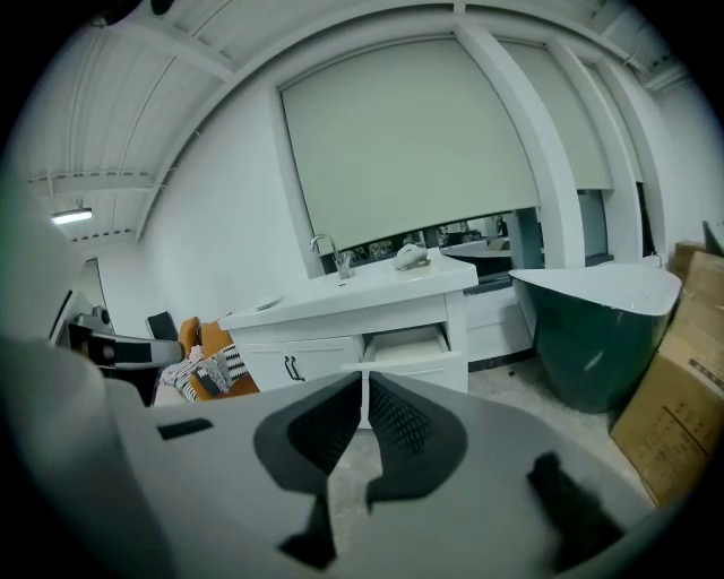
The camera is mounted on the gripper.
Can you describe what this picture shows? A fisheye view over a gripper shows a white room with a sink cabinet under a large window blind, a dark green bathtub, cardboard boxes and an orange seat.
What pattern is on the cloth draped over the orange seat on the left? Black and white stripes
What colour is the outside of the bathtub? The outside of the bathtub is dark green.
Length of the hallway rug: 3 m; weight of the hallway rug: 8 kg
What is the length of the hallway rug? 3 m
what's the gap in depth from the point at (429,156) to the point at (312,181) It's 22 centimeters farther away.
